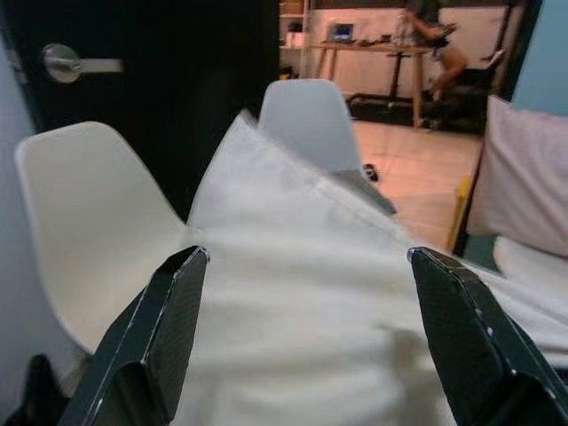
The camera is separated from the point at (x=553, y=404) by 65mm.
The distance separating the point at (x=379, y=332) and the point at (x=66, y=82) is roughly 839mm.
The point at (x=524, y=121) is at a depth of 882mm.
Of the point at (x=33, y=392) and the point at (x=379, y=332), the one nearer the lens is the point at (x=379, y=332).
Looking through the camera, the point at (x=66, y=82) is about 742mm away.
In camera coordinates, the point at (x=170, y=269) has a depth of 89mm.
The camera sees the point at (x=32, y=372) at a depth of 881mm.
